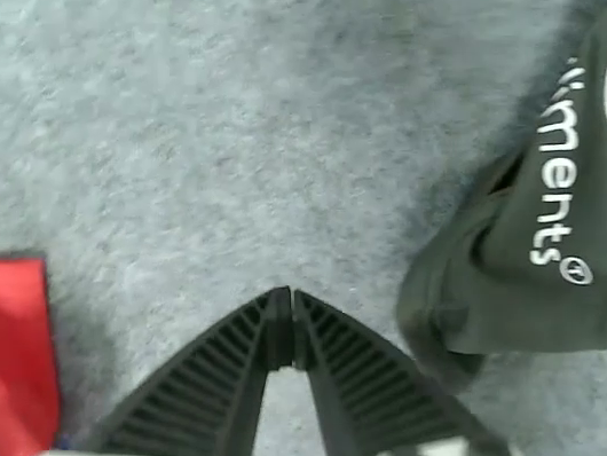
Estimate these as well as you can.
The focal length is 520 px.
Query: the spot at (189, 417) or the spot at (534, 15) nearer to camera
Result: the spot at (189, 417)
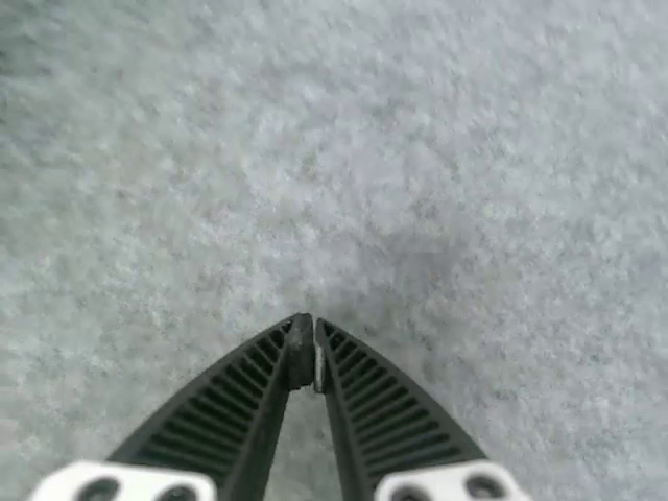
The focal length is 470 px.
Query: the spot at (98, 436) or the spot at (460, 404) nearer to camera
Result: the spot at (98, 436)
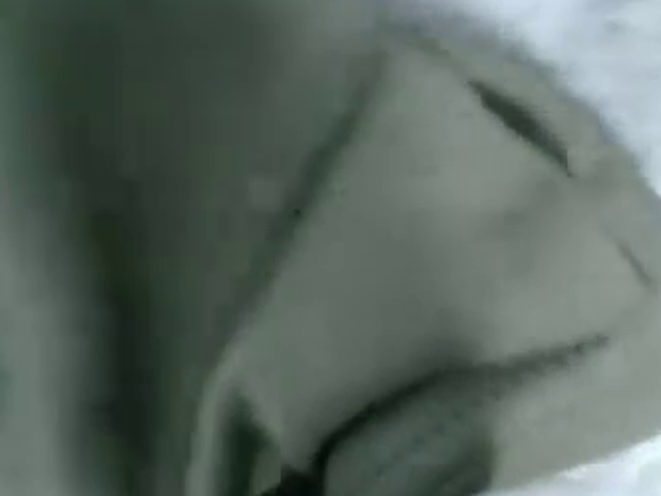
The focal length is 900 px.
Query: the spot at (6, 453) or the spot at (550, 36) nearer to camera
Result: the spot at (550, 36)
